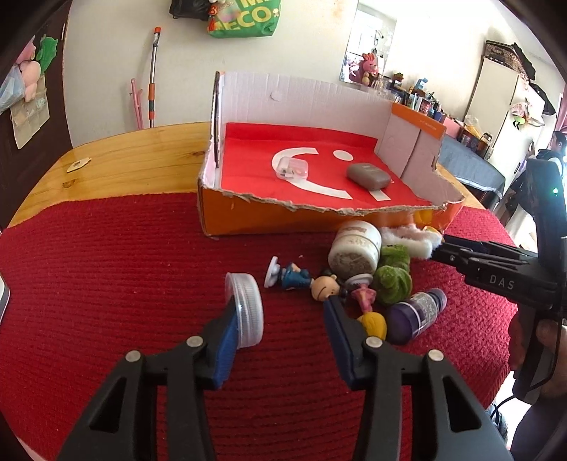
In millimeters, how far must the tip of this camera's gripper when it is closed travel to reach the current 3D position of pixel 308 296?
20

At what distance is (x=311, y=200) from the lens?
205 mm

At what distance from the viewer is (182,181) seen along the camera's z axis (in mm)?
218

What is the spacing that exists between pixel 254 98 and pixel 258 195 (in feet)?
0.548

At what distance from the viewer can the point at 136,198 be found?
182mm

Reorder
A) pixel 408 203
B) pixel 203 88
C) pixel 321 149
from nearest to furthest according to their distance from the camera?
pixel 408 203
pixel 321 149
pixel 203 88

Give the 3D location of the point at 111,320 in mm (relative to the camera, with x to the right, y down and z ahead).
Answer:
(-113, 49, 104)

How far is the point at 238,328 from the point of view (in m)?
0.098

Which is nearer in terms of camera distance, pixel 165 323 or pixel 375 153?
pixel 165 323

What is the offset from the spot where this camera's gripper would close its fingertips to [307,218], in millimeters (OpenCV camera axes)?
(17, -53, 18)

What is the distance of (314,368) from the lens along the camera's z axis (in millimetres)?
110

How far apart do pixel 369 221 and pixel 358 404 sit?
12.8cm

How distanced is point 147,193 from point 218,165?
88 mm

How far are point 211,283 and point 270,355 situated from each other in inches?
2.36

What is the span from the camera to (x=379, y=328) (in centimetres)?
11.3

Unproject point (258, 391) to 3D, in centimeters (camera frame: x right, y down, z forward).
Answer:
(-1.4, 7.8, 9.7)

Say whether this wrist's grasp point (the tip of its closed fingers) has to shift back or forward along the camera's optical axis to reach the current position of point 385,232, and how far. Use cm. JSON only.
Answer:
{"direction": "forward", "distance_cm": 3.6}

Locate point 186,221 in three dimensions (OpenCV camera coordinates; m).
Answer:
(-0.082, -0.021, 0.171)

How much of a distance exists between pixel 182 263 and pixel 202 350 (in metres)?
0.088

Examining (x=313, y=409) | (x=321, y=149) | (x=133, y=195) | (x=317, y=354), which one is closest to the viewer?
(x=313, y=409)

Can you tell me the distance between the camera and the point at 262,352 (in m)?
0.112

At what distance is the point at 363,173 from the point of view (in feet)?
0.792

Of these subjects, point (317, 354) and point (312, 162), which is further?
point (312, 162)

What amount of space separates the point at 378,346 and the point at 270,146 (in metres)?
0.283

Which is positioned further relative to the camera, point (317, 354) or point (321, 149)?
point (321, 149)

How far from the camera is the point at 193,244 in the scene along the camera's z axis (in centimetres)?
15.6

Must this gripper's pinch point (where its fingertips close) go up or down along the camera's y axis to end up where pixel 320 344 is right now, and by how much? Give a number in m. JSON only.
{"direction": "down", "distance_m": 0.024}
